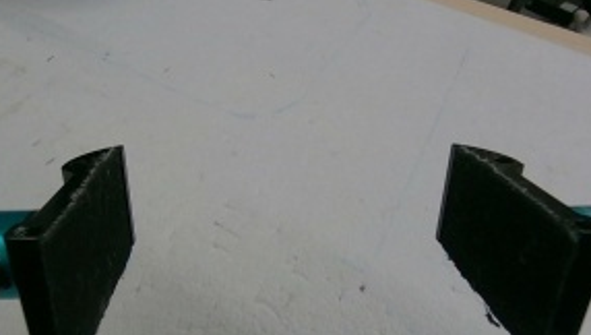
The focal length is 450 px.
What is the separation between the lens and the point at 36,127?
8.18 inches

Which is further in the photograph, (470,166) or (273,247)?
(273,247)

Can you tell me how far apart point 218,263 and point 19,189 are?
9.3 cm

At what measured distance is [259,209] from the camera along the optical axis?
197mm

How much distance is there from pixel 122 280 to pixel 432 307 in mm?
120

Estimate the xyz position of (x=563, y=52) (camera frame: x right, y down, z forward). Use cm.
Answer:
(18.0, -7.7, 33.0)

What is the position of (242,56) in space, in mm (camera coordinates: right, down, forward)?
(-33, -67, 275)

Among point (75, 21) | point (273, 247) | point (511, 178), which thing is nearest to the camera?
point (511, 178)

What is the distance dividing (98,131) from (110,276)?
0.454 ft

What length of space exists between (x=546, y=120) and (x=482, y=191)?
0.200m

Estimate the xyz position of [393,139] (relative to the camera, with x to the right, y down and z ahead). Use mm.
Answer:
(51, -14, 244)

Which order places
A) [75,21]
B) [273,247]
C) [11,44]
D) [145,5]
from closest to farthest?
[273,247] < [11,44] < [75,21] < [145,5]

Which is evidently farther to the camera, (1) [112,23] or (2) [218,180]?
(1) [112,23]

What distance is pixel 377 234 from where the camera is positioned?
0.196 meters

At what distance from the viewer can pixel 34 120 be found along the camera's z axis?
0.211 metres

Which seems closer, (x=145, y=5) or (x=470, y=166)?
(x=470, y=166)

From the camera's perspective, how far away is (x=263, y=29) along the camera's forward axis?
0.984 feet

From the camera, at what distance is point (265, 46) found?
287 millimetres

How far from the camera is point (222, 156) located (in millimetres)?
216

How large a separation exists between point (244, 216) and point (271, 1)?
195mm

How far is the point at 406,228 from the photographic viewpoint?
200mm

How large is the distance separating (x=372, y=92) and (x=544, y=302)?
19.9cm

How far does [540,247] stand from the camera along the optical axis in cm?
8.5
